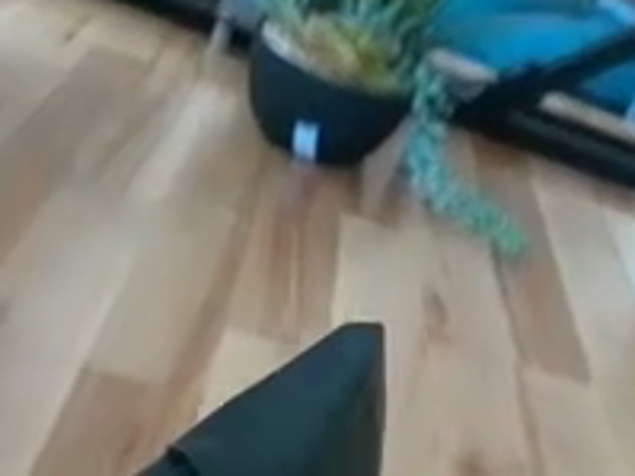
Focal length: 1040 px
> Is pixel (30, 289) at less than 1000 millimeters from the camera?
Yes
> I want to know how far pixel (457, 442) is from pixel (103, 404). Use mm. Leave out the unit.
138
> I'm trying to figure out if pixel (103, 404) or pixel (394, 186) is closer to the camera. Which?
pixel (103, 404)
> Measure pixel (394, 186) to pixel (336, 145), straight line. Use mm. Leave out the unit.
48
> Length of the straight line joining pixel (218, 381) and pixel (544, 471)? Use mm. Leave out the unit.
135
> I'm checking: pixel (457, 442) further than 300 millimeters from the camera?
Yes
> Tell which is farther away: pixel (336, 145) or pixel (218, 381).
pixel (336, 145)
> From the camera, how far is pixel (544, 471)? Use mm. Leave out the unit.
416
